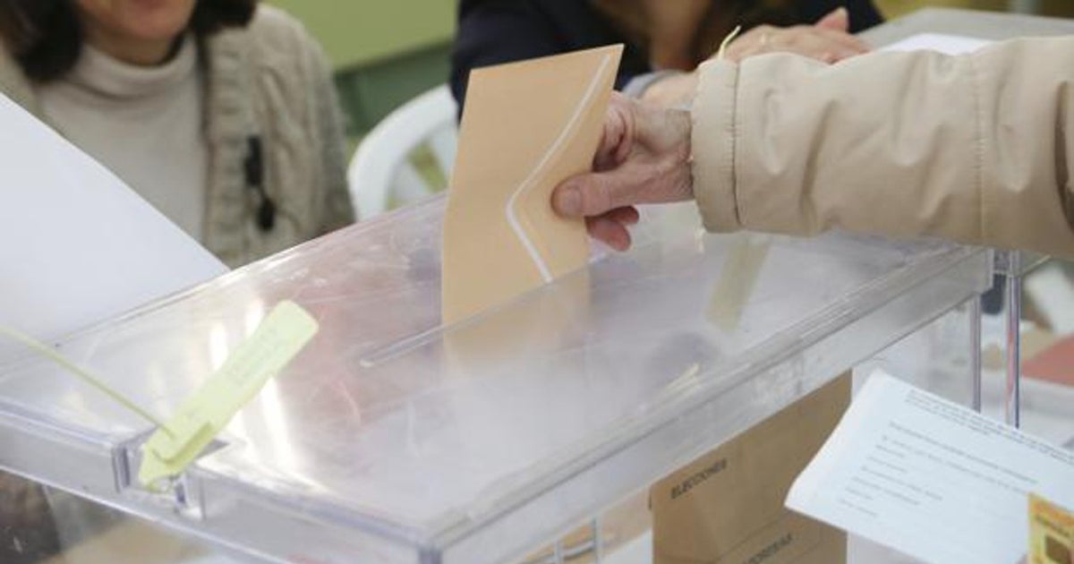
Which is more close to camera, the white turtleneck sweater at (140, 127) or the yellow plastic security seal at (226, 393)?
the yellow plastic security seal
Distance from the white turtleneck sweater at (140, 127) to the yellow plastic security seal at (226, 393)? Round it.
around 49 inches
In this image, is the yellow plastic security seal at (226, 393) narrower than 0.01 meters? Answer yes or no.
no
